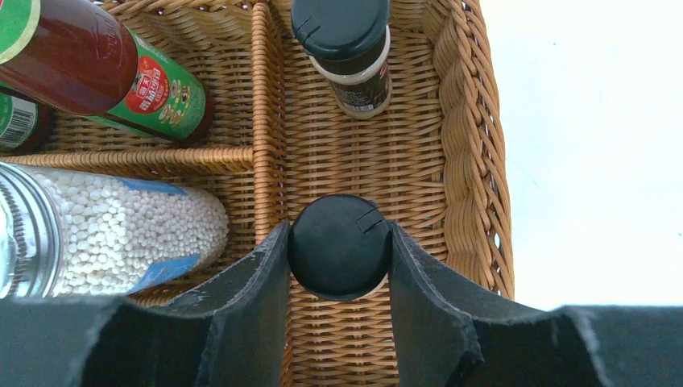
Q1. Roughly how far is the point at <404, 309> from the point at <440, 54> in the actual scene?
A1. approx 17.2 centimeters

Q2. Tell me the distance between the point at <450, 25> and the point at <167, 34>.
A2. About 18.5 centimeters apart.

Q3. How much farther off is the point at <516, 132> than the point at <450, 25>?
A3. My estimate is 4.5 centimeters.

Q4. Guess how far the point at <311, 337> is from the lens.
A4. That's 23.5 centimeters.

Q5. Which is closer to where the photo was taken from, the point at <404, 309> or the point at <440, 54>?
A5. The point at <404, 309> is the nearer one.

Q6. What's the range from the camera to the point at <167, 34>?
A6. 23.4 centimeters from the camera.

Q7. the depth at the point at <353, 341>?
A7. Depth: 23.2 centimeters.

